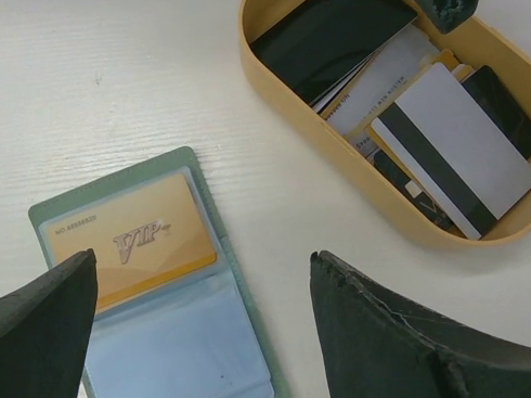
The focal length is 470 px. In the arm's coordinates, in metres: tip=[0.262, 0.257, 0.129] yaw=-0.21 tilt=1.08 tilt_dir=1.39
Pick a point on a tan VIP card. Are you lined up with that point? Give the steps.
Tan VIP card: at (143, 231)
Going straight down, the gripper lands at: (211, 276)
Offset right in the picture ~ -0.038 m
Offset up in the picture ~ 0.025 m
Picture right, in the arm's axes = (cos(yaw), sin(yaw)) = (cos(-0.21), sin(-0.21)) = (0.978, -0.208)
Picture up, in the arm's axes = (-sin(yaw), cos(yaw)) = (0.208, 0.978)
Move = offset right * picture right + offset up * picture up = -0.038 * (0.978, -0.208) + 0.025 * (0.208, 0.978) = (-0.032, 0.032) m
Target = tip + move = (0.262, 0.257) + (-0.032, 0.032) = (0.230, 0.289) m
Length of the move = sqrt((-0.032)**2 + 0.032**2) = 0.045 m
Lined up (within 0.02 m)? 0.045 >= 0.02, so no
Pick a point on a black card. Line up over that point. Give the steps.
Black card: at (315, 45)
Going straight down, the gripper lands at: (211, 276)
Offset right in the picture ~ 0.061 m
Offset up in the picture ~ 0.132 m
Picture right, in the arm's axes = (cos(yaw), sin(yaw)) = (cos(-0.21), sin(-0.21)) = (0.978, -0.208)
Picture up, in the arm's axes = (-sin(yaw), cos(yaw)) = (0.208, 0.978)
Move = offset right * picture right + offset up * picture up = 0.061 * (0.978, -0.208) + 0.132 * (0.208, 0.978) = (0.087, 0.116) m
Target = tip + move = (0.262, 0.257) + (0.087, 0.116) = (0.349, 0.373) m
Length of the move = sqrt(0.087**2 + 0.116**2) = 0.145 m
Lined up already (within 0.02 m)? 0.145 >= 0.02, so no
